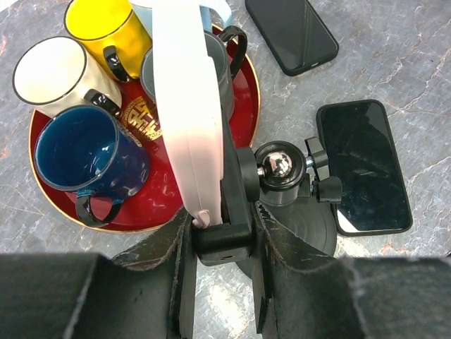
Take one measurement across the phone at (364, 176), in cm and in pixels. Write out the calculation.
True size ≈ 15.0 cm
Edges: (352, 102), (375, 234)
Apparent size = √((375 − 352)² + (234 − 102)²) = 134 px
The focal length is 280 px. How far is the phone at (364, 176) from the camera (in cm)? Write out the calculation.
Distance = focal length × true size ÷ apparent size = 280 × 15.0 ÷ 134 = 31.3 cm
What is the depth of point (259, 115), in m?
0.314
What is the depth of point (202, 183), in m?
0.096
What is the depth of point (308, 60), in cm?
34.6
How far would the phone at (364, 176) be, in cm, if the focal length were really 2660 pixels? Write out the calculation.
Distance = focal length × true size ÷ apparent size = 2660 × 15.0 ÷ 134 = 297.8 cm
